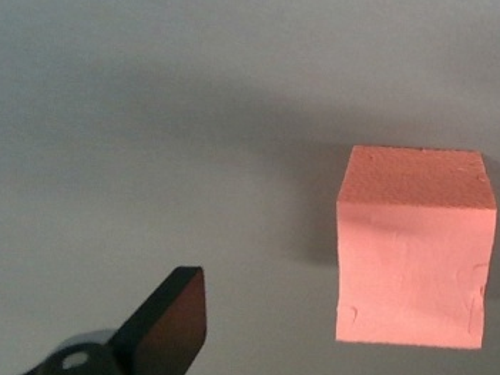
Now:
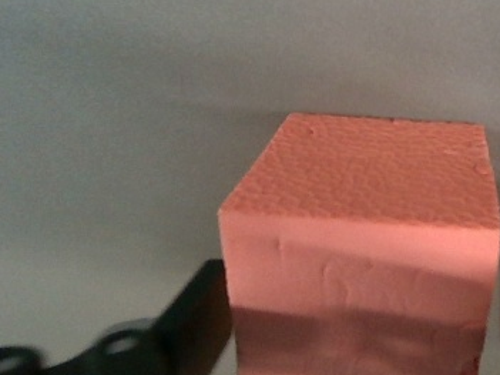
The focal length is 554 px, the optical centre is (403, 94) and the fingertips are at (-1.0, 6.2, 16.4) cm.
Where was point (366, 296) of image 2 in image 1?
[421, 250]
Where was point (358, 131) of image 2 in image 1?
[401, 157]
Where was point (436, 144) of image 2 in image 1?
[452, 164]
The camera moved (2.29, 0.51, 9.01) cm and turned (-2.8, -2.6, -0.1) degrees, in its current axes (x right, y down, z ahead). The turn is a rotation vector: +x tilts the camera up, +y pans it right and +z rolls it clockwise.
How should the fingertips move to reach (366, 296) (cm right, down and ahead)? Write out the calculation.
Match in image 1: (421, 250)
Lens distortion: small
With the camera's turn undone = (421, 250) rotated by (2.8, 2.6, 0.1) degrees = (446, 222)
Disparity in x = 446 − 366 = 80 px
Pixels from centre = 446 − 403 = 43 px
Depth = (focal length × move right − pixels from centre × move ahead) / disparity = (554 × 2.29 − 43 × 9.01) / 80 = (1268.66 − 387.43) / 80 = 881.23 / 80 = 11.0 cm
Right of the camera = (x − centre x) × depth / focal length = (366 − 403) × 11.0 / 554 = -0.7 cm
Down from the camera = (y − centre y) × depth / focal length = (296 − 94) × 11.0 / 554 = 4.0 cm
Offset = (right, down, depth) − fingertips = (-0.7, 4.0, 11.0) − (-1.0, 6.2, 16.4) = (0.3, -2.2, -5.4) cm
Between the fingers? no
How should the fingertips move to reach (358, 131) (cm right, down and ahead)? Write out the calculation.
Match in image 1: (401, 157)
Lens distortion: small
With the camera's turn undone = (401, 157) rotated by (2.8, 2.6, 0.1) degrees = (426, 130)
Disparity in x = 426 − 358 = 68 px
Pixels from centre = 426 − 403 = 23 px
Depth = (focal length × move right − pixels from centre × move ahead) / disparity = (554 × 2.29 − 23 × 9.01) / 68 = (1268.66 − 207.23) / 68 = 1061.43 / 68 = 15.6 cm
Right of the camera = (x − centre x) × depth / focal length = (358 − 403) × 15.6 / 554 = -1.3 cm
Down from the camera = (y − centre y) × depth / focal length = (131 − 94) × 15.6 / 554 = 1.0 cm
Offset = (right, down, depth) − fingertips = (-1.3, 1.0, 15.6) − (-1.0, 6.2, 16.4) = (-0.3, -5.2, -0.8) cm
Between the fingers? no
